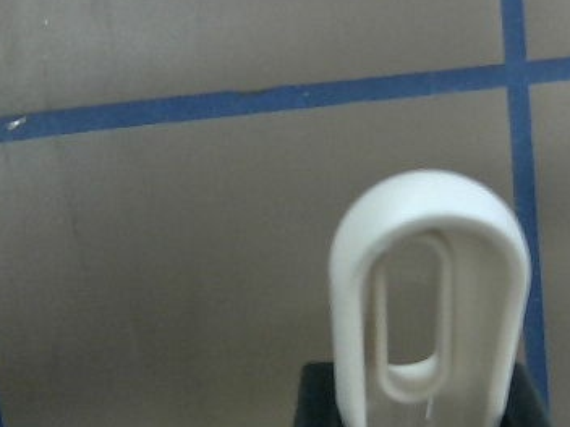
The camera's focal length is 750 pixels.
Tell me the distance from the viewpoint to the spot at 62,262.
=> Looks like 30.8 centimetres.
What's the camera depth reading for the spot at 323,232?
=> 31.1 centimetres, roughly.
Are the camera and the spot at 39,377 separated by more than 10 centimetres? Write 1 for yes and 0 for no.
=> 1
